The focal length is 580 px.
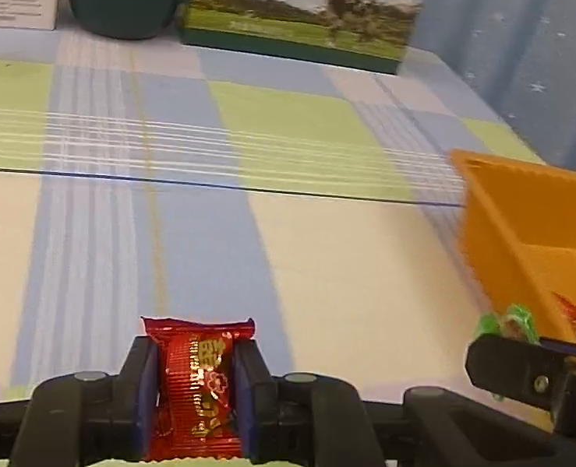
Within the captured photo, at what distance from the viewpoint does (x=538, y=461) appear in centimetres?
7.1

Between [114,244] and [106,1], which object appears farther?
[106,1]

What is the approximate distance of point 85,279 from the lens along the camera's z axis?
311 millimetres

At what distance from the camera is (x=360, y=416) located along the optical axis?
3.60 inches

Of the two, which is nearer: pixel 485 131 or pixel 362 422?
pixel 362 422

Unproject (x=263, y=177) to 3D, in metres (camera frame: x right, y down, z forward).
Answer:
(-0.019, -0.043, 0.440)

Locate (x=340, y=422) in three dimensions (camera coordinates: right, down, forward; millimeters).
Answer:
(9, 30, 89)

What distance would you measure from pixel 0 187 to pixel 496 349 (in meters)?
0.31

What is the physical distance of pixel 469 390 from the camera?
12.97 inches

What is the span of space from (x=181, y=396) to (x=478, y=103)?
2.227 ft

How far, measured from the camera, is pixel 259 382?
11.0 cm

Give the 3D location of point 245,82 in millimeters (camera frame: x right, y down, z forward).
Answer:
(-41, -149, 564)

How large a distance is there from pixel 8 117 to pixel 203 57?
244mm

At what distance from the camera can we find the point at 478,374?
0.19 metres

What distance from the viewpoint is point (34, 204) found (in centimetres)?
34.4

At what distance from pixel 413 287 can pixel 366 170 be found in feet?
0.45

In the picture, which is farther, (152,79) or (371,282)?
(152,79)

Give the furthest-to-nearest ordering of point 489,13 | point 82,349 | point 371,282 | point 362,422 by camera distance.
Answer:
point 489,13 > point 371,282 > point 82,349 > point 362,422

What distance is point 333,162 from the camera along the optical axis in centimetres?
48.7

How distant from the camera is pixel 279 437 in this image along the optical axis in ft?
0.32

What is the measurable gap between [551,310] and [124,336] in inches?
9.20

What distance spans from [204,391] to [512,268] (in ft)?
0.90

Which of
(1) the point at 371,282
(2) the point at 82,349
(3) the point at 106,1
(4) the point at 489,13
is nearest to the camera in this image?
(2) the point at 82,349
